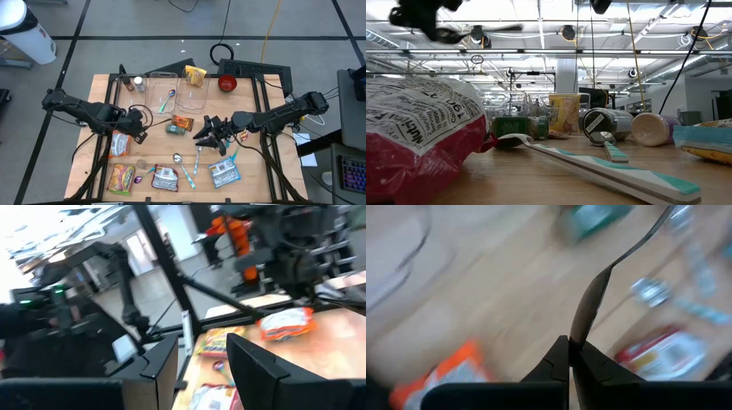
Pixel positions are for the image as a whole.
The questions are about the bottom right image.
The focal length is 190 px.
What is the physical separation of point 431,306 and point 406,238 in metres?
0.088

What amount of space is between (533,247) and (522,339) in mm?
133

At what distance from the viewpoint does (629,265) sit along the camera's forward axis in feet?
0.983

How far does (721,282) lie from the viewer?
13.55 inches

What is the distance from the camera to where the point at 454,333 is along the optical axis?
0.246 m

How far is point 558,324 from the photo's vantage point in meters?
0.278

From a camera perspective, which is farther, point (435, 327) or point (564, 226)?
point (564, 226)

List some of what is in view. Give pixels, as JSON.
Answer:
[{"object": "dark spoon", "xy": [589, 307]}]

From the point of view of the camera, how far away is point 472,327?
0.251m

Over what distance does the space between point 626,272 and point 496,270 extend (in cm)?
20.2

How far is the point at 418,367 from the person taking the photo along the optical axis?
9.35 inches

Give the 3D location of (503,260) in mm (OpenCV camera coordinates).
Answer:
(-65, -67, 255)

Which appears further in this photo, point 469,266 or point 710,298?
point 710,298

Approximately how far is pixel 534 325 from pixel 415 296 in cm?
15.8

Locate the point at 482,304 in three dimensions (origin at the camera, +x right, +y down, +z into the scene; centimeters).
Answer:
(-9.2, -0.7, 25.2)

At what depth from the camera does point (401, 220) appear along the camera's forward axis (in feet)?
0.735

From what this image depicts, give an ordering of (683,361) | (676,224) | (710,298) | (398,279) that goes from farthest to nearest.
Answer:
(710,298) > (676,224) > (683,361) > (398,279)

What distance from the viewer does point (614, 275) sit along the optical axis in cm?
29.5
